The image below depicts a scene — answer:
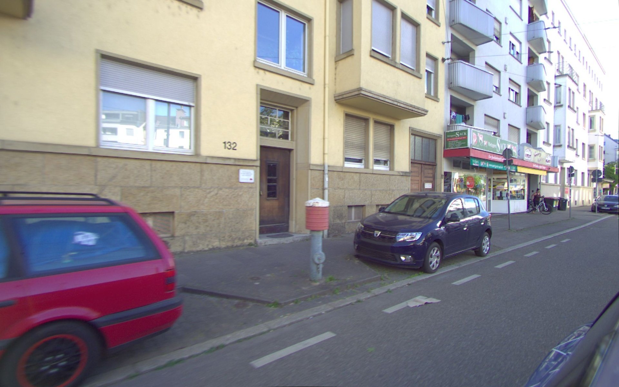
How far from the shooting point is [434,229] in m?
6.12

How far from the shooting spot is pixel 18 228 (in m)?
2.45

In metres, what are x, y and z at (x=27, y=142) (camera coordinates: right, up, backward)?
(-4.41, 0.72, -5.08)

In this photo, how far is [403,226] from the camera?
20.0ft

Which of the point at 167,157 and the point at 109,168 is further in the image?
the point at 167,157

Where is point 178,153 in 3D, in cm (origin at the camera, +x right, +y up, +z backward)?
(-262, 72, -662)

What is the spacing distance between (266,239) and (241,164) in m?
1.86

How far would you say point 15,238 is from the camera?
7.62ft

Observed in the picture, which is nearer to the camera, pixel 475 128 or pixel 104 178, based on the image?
pixel 104 178

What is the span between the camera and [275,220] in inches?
354

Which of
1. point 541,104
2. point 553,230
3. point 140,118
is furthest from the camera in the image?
point 541,104

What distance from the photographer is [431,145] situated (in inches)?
546

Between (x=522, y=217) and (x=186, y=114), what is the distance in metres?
17.7

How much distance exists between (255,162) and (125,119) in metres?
2.84

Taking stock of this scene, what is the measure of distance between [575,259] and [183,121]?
933 cm

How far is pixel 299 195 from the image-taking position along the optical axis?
9.14 meters

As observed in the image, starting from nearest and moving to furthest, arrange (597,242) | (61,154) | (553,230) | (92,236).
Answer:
(92,236) < (61,154) < (597,242) < (553,230)

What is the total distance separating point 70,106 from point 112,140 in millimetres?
854

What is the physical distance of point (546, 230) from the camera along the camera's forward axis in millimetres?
12721

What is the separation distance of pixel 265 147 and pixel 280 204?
1.60 meters

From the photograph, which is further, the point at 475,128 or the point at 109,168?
the point at 475,128

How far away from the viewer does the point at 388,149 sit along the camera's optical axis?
38.4 ft

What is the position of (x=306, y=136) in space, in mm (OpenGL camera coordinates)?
(21, 1454, -9043)
